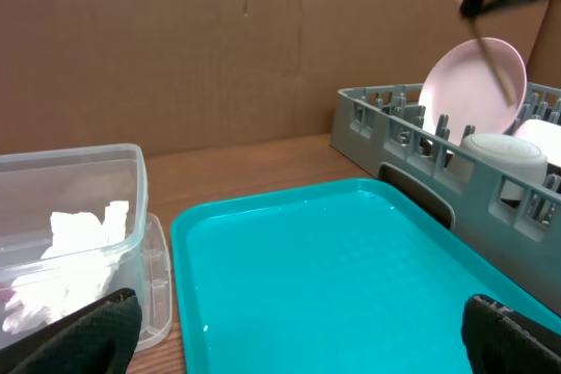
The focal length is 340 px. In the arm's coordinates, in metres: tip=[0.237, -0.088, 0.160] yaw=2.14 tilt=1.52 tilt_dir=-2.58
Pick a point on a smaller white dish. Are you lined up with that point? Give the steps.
Smaller white dish: pixel (508, 152)
Going straight down, the gripper lands: below the picture
Gap right in the picture ≈ 0.256 m
Gap up in the picture ≈ 0.313 m
Picture right, in the arm's axes = (cos(yaw), sin(yaw)) = (cos(2.14), sin(2.14)) = (-0.539, 0.842)
Picture up, in the arm's axes = (-sin(yaw), cos(yaw)) = (-0.842, -0.539)
Move = gap right × picture right + gap up × picture up = 0.256 × (-0.539, 0.842) + 0.313 × (-0.842, -0.539) = (-0.402, 0.047) m
New position = tip + move = (0.237, -0.088) + (-0.402, 0.047) = (-0.165, -0.041) m
Distance to move = √((-0.402)² + 0.047²) = 0.405 m
Lined up (within 0.02 m)? 0.405 ≥ 0.02, so no
